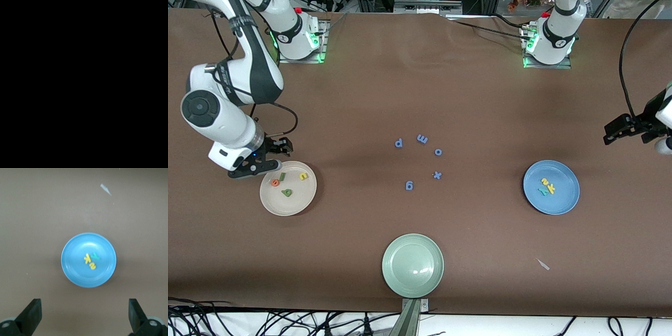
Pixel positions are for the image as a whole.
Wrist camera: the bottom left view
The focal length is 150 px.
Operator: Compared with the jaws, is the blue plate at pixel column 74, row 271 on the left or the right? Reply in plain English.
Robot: To reach the blue plate at pixel column 74, row 271, the hand has to go left.
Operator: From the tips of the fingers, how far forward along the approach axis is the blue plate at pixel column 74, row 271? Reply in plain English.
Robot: Only counting the approach direction, the blue plate at pixel column 74, row 271 is forward of the fingertip plane by 0.381m.
